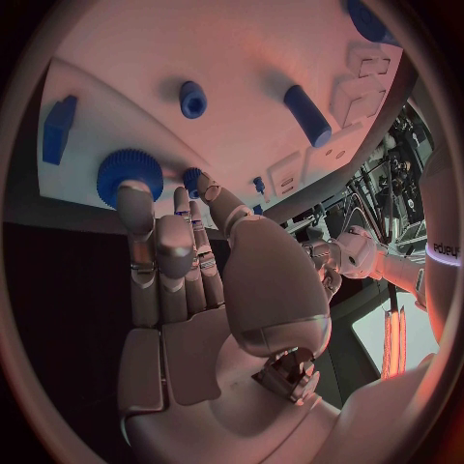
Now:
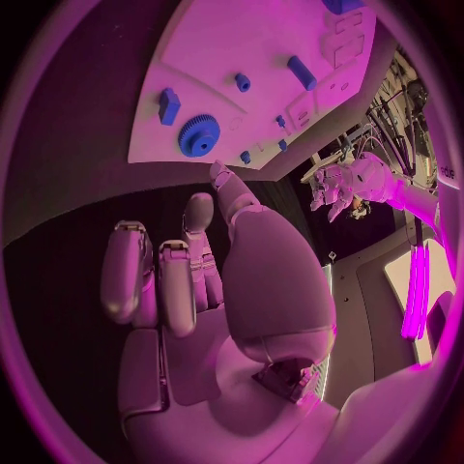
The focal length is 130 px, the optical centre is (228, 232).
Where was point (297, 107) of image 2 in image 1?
[282, 171]
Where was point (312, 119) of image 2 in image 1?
[296, 187]
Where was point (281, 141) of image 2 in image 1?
[257, 206]
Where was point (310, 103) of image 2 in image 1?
[299, 169]
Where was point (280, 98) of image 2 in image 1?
[264, 152]
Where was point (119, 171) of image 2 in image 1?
[34, 200]
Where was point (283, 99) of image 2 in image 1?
[267, 155]
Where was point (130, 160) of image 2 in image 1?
[42, 193]
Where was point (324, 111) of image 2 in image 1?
[310, 180]
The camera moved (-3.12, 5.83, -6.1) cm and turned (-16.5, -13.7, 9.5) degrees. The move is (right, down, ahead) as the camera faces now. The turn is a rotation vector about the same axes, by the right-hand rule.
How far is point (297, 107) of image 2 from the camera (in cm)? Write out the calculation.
Same point in image 1: (282, 171)
Lens distortion: too large to triangulate
Depth ≈ 18.2 cm
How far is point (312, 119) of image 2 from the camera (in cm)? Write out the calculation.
Same point in image 1: (296, 187)
Lens distortion: too large to triangulate
Depth ≈ 24.2 cm
